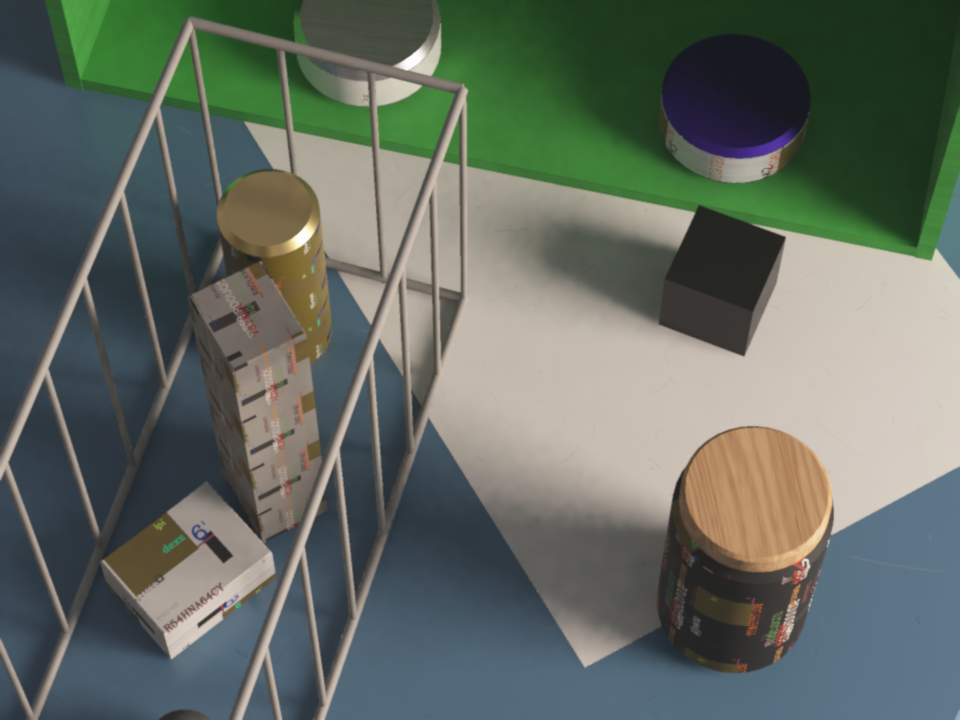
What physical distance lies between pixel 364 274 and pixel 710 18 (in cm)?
26.6

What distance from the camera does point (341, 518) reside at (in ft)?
4.047

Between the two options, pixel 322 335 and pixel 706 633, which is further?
pixel 322 335

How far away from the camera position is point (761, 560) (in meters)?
1.214

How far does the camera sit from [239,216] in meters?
1.313

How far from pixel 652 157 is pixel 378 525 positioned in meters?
0.281

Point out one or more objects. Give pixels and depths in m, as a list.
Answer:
- can [371,39]: 1.473 m
- box [189,569]: 1.329 m

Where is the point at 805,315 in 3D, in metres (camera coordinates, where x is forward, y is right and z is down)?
(1.440, 0.183, -0.025)

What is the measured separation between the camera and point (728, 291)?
138.8 centimetres

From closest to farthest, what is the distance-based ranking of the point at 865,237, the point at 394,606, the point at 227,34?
the point at 227,34 → the point at 394,606 → the point at 865,237

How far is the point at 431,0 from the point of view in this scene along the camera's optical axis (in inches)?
58.55

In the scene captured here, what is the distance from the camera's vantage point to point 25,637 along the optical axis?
134.8 centimetres

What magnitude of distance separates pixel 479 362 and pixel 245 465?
0.593ft

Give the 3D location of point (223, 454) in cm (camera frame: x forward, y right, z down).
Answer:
(135.3, -13.5, 5.0)

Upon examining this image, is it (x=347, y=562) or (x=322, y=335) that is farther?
(x=322, y=335)

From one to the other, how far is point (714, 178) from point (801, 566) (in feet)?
1.011

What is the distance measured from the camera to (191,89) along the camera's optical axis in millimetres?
1499

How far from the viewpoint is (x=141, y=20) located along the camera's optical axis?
152.2cm
